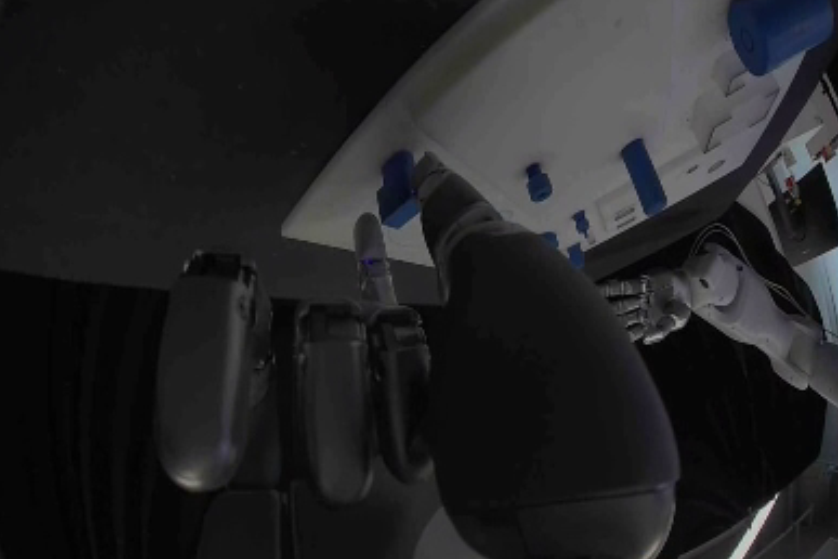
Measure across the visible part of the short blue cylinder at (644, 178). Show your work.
Real size ~ 3.7 cm
Edges: (630, 143), (658, 212)
Size in the image = sqrt((658 - 630)**2 + (212 - 143)**2) = 74 px
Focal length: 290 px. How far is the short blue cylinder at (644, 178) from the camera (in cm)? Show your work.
Distance = focal length * real size / size in the image = 290 * 3.7 / 74 = 14.5 cm
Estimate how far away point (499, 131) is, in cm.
12.2
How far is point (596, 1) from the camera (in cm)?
7.4
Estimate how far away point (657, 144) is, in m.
0.161
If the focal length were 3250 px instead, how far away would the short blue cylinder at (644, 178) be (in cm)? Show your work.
Distance = focal length * real size / size in the image = 3250 * 3.7 / 74 = 162.5 cm
